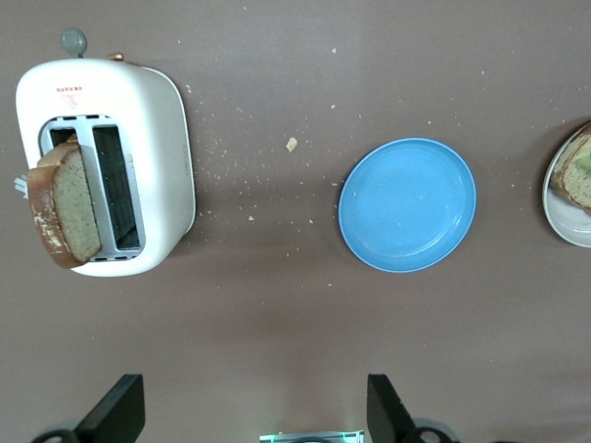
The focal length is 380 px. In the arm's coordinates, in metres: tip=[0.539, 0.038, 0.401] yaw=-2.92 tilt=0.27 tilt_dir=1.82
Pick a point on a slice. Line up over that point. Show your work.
Slice: pixel (59, 195)
Going straight down, the gripper lands at: (270, 182)
Error right in the image ~ -0.180 m
Error up in the image ~ 0.041 m (as if seen from straight overhead; perspective puts the point's pixel below the landing spot)
Image right, in the arm's axes = (cos(yaw), sin(yaw)) = (cos(-2.92), sin(-2.92)) = (-0.976, -0.220)
Image up, in the arm's axes = (-sin(yaw), cos(yaw)) = (0.220, -0.976)
Move = error right * image right + error up * image up = -0.180 * (-0.976, -0.220) + 0.041 * (0.220, -0.976) = (0.185, 0.000) m
New position = tip + move = (0.539, 0.038) + (0.185, 0.000) = (0.724, 0.038) m
Length of the move = sqrt(0.185**2 + 0.000**2) = 0.185 m
Lined up before moving (within 0.02 m)? 0.185 >= 0.02, so no
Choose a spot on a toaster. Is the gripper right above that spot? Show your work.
Toaster: pixel (122, 108)
Going straight down, the gripper lands at: (270, 182)
Error right in the image ~ -0.137 m
Error up in the image ~ 0.110 m
Image right, in the arm's axes = (cos(yaw), sin(yaw)) = (cos(-2.92), sin(-2.92)) = (-0.976, -0.220)
Image up, in the arm's axes = (-sin(yaw), cos(yaw)) = (0.220, -0.976)
Move = error right * image right + error up * image up = -0.137 * (-0.976, -0.220) + 0.110 * (0.220, -0.976) = (0.158, -0.077) m
New position = tip + move = (0.539, 0.038) + (0.158, -0.077) = (0.697, -0.039) m
Length of the move = sqrt(0.158**2 + (-0.077)**2) = 0.176 m
Lined up (within 0.02 m)? 0.176 >= 0.02, so no
